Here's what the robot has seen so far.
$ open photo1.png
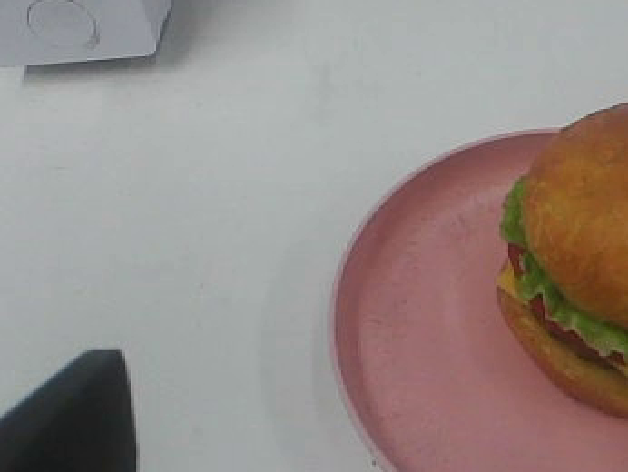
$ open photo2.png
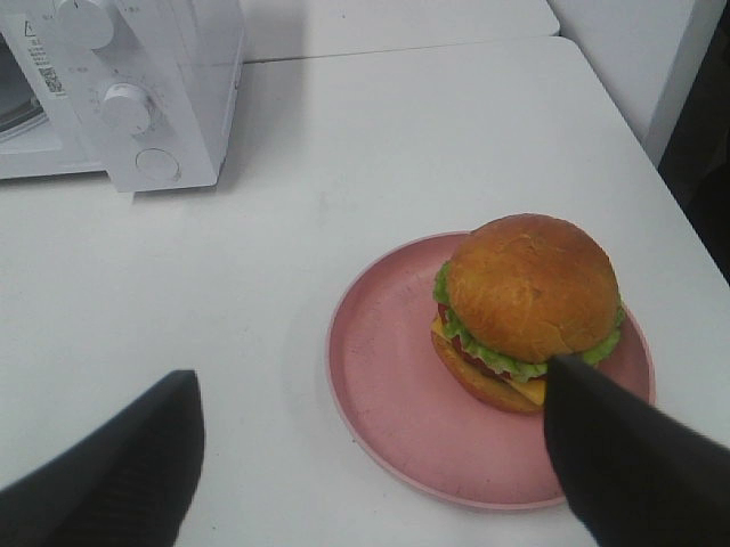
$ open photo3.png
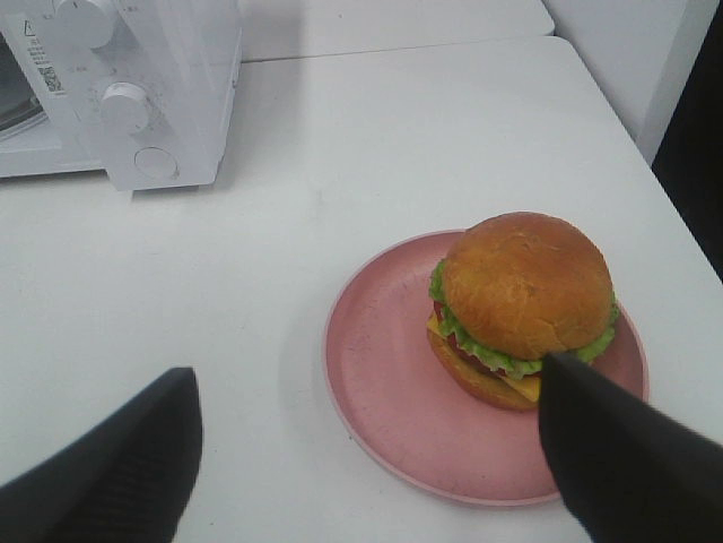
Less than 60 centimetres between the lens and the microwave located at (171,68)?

yes

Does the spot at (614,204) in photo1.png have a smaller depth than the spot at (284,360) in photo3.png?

yes

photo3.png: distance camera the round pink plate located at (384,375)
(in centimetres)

39.1 centimetres

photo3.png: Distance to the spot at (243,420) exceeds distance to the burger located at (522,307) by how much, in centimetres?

6.4 centimetres

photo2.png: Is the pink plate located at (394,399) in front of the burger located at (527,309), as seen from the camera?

no

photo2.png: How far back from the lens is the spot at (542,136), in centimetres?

57.1 centimetres

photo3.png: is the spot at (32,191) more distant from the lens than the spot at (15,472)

yes

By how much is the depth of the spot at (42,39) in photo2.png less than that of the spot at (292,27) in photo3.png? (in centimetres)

34.0 centimetres

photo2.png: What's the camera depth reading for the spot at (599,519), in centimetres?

9.9 centimetres

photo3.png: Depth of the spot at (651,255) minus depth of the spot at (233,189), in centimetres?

-8.8 centimetres

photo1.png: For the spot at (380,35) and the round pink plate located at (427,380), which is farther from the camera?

the spot at (380,35)

